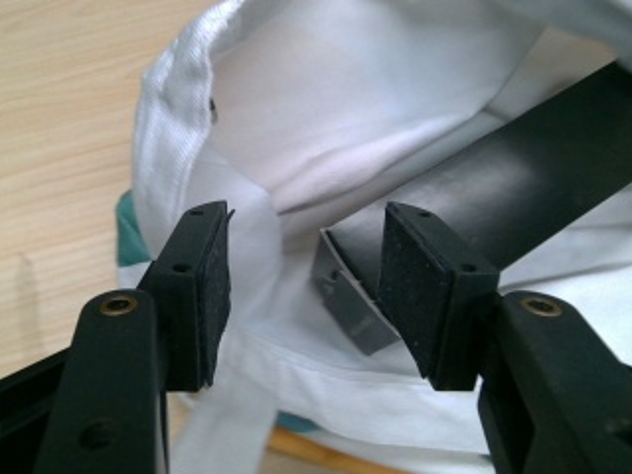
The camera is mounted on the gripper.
Input: Does the black box at (534, 166) lie beyond 8.1 centimeters of the camera? Answer in JSON.
Output: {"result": true}
Input: Measure the straight-line distance from the black box at (534, 166) to pixel (370, 441). I need it in centimeters. Round it. Answer in JSON.
Output: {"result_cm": 13}
Input: Find the real distance, not the image one, between pixel (170, 340) and pixel (60, 237). I need it in centimeters. Round it. Answer in JSON.
Output: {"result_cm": 17}
Input: How far away from the viewer does pixel (492, 46) sit? I need it in centimeters. Round it. Answer in JSON.
Output: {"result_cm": 24}
